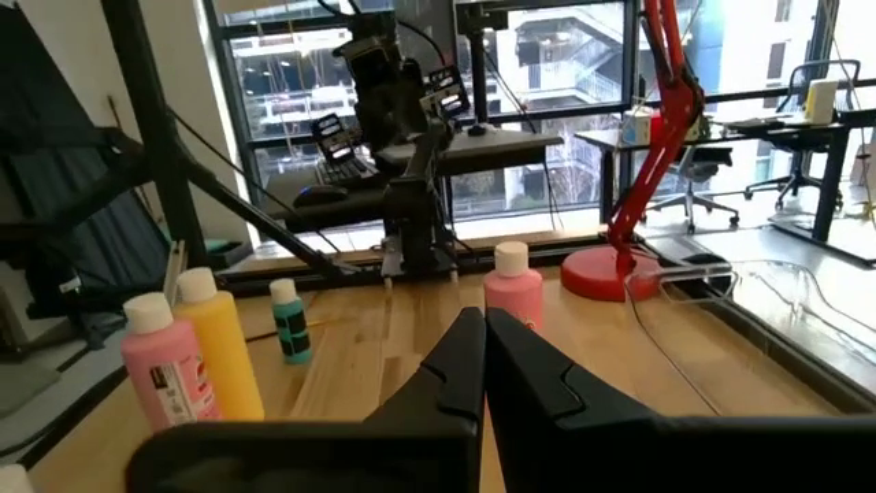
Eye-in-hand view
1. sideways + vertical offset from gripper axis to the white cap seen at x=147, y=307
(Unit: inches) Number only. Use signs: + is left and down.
[9.1, 3.9]
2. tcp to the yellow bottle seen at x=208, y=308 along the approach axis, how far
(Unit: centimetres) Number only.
23.6
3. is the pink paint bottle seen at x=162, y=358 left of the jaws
yes
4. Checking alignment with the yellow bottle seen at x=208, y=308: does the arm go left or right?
left
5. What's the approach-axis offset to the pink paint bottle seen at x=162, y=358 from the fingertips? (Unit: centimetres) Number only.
18.1
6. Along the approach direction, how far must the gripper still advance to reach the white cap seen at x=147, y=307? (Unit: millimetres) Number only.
193
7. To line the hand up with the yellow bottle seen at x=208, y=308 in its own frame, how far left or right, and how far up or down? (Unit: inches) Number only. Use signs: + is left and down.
[8.4, 4.9]
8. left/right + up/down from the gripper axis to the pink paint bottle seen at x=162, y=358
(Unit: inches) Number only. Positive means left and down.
[8.7, 5.4]
